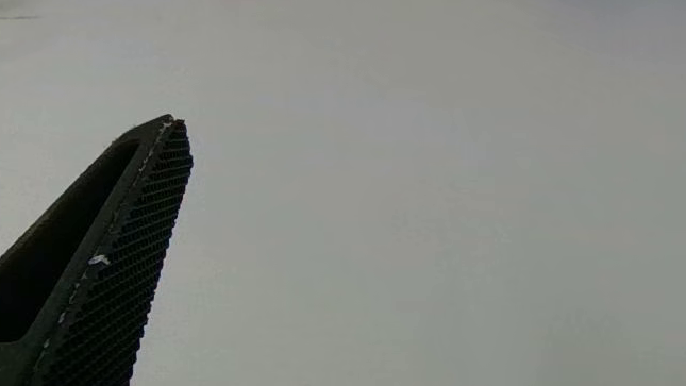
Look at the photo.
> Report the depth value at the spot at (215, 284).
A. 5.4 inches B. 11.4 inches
B
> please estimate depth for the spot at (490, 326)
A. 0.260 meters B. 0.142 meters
A
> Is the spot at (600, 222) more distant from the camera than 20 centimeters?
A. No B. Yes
B
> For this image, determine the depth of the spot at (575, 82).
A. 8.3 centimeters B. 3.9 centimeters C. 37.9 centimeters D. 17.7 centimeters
C
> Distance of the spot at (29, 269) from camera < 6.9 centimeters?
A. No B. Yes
A
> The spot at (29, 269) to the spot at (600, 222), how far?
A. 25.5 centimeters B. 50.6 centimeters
A
